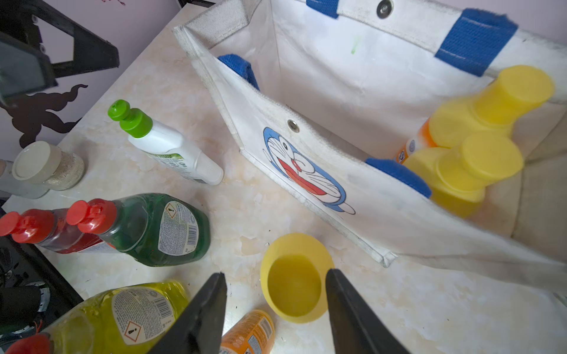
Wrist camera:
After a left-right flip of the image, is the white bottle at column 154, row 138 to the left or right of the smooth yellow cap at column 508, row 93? right
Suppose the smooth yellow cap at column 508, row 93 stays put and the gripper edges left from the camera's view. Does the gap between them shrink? no
